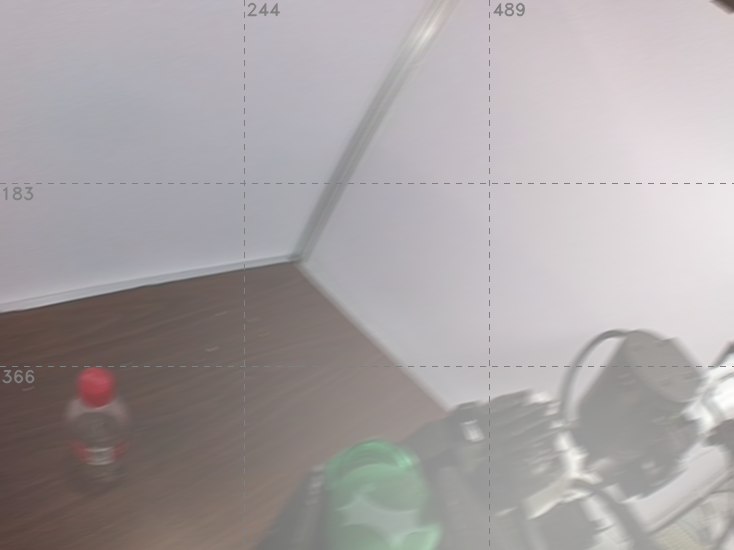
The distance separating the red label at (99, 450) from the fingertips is 0.31 m.
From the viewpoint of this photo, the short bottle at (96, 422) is 0.25 m away.
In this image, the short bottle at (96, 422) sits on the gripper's left.
